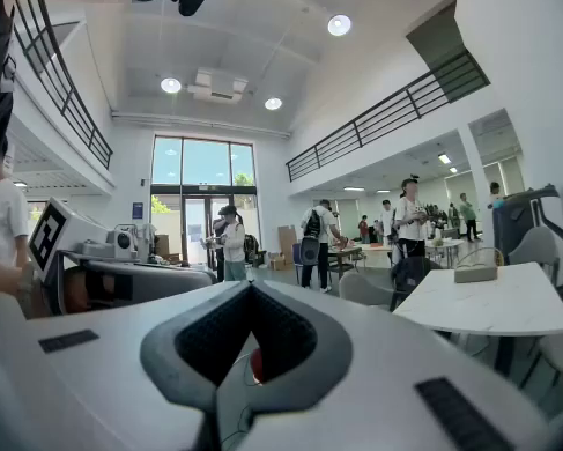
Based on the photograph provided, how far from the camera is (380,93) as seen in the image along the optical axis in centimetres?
312.3

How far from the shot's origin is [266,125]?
5506 millimetres

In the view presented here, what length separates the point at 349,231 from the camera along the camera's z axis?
19.868ft

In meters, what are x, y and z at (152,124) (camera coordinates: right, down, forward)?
(-3.779, -2.916, 3.710)

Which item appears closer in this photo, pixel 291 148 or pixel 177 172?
pixel 177 172

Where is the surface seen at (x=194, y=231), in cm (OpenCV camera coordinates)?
(-249.0, 23.8, 467.4)

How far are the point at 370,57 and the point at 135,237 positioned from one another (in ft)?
24.418

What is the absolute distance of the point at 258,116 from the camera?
17.547 ft

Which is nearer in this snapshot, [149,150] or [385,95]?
[385,95]

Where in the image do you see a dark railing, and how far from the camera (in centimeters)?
[392, 105], 300.3 centimeters

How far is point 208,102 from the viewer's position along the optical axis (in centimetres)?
436.0

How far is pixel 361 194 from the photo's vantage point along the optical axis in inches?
247.49

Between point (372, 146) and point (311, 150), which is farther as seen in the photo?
point (311, 150)

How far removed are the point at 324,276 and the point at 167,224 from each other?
4203 millimetres

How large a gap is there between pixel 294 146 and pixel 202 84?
360.2 cm

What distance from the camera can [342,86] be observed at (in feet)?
12.608

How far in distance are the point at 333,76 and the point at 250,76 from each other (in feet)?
7.865

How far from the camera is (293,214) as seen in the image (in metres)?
6.017
